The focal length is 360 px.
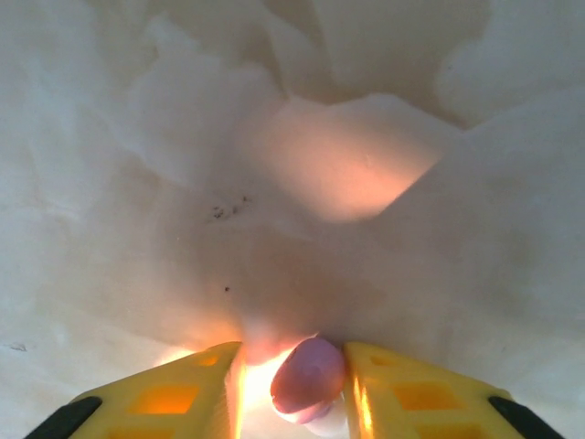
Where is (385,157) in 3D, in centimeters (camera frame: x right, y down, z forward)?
(1.8, -1.3, 7.1)

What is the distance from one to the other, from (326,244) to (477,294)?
35 millimetres

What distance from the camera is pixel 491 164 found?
69 millimetres

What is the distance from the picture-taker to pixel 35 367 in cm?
11.0

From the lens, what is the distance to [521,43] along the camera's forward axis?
61 millimetres

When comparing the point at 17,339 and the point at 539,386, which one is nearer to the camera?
the point at 539,386

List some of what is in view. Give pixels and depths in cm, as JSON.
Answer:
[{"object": "purple earbud", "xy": [309, 375], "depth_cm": 8.0}]

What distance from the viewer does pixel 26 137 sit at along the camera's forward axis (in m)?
0.081

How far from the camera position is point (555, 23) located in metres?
0.059

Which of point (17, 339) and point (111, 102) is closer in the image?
point (111, 102)

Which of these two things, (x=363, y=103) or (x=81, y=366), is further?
(x=81, y=366)

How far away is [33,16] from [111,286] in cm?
6.2

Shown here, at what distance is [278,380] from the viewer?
84 millimetres

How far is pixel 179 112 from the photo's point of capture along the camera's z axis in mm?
74

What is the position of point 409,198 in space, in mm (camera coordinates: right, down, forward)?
(24, -5, 74)

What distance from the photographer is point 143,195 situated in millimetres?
82

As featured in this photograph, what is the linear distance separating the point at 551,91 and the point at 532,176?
0.016 meters

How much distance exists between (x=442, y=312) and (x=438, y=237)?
0.019m
